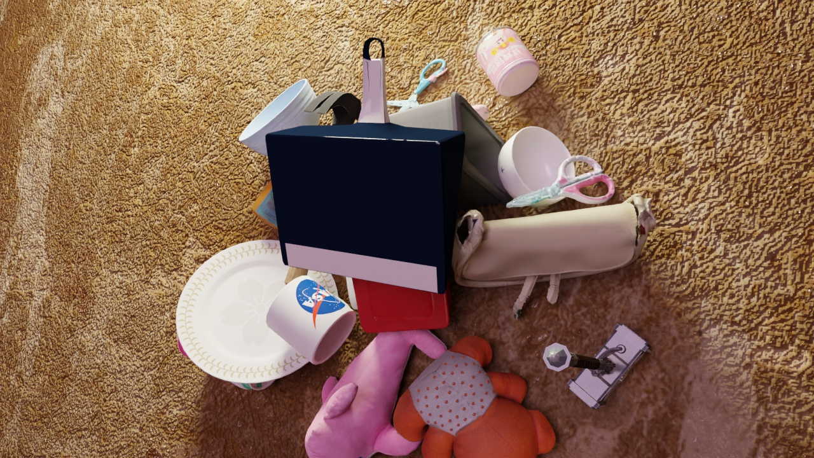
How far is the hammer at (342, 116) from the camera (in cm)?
89.3
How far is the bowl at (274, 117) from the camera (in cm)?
97.2
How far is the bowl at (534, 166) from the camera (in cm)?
76.7
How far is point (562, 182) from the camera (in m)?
0.72
